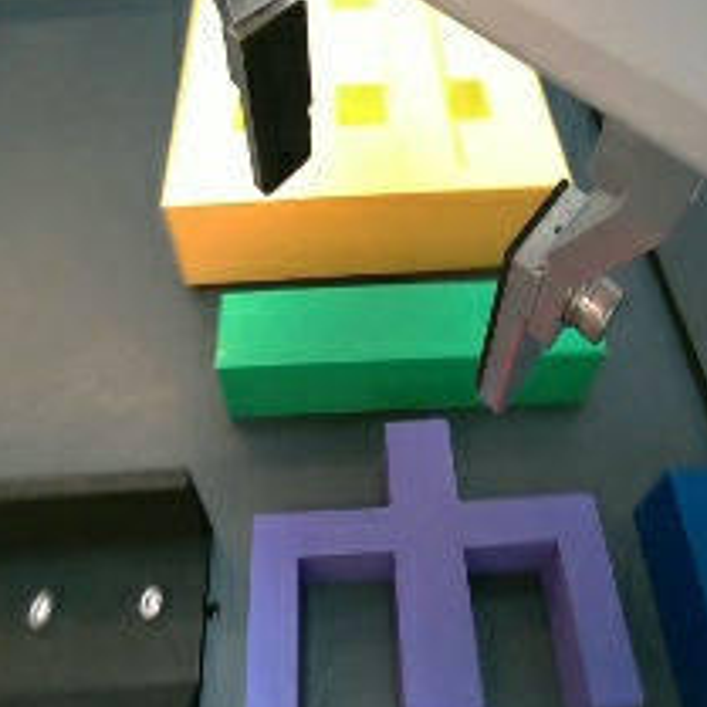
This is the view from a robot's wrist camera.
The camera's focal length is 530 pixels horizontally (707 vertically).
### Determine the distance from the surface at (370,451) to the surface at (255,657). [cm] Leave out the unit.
10.3

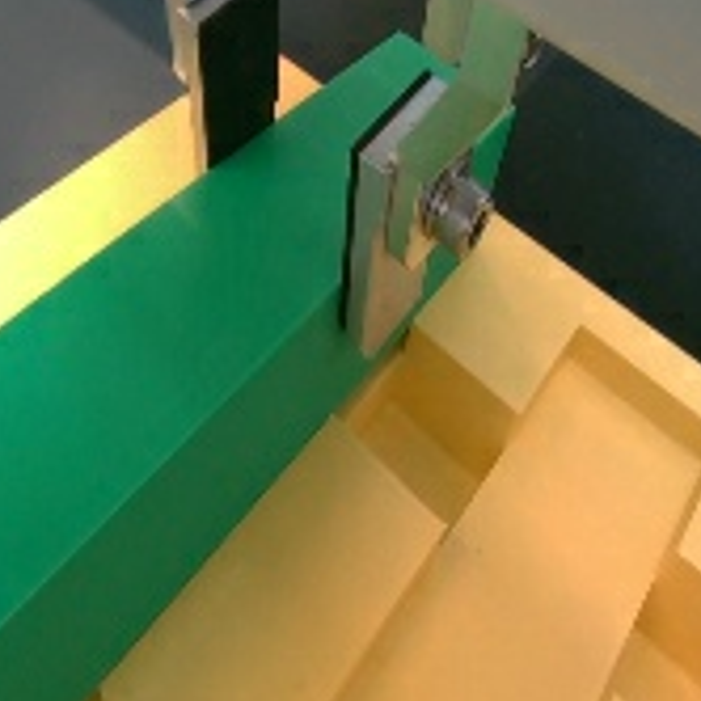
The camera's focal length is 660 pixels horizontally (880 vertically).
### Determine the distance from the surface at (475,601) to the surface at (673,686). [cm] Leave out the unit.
5.4

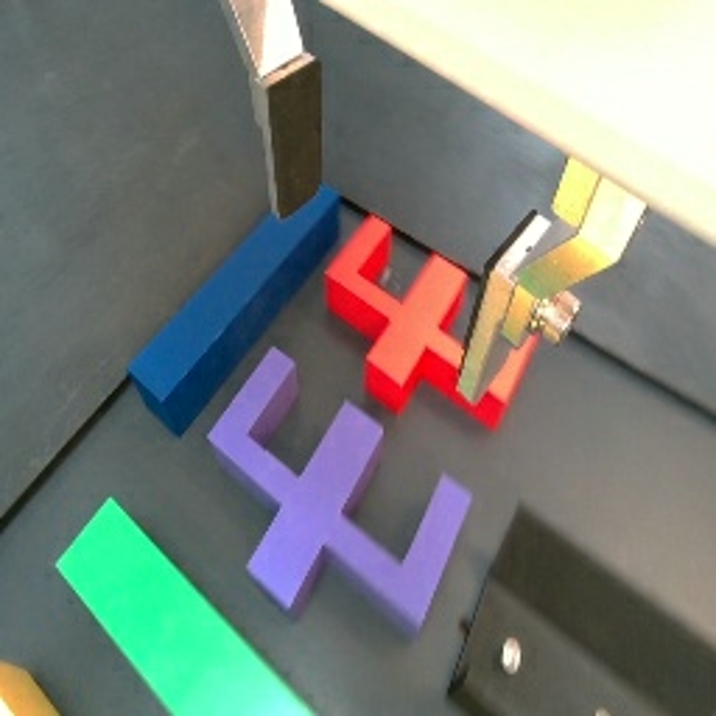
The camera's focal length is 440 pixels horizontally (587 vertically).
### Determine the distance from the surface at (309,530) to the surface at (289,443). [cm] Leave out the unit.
6.9

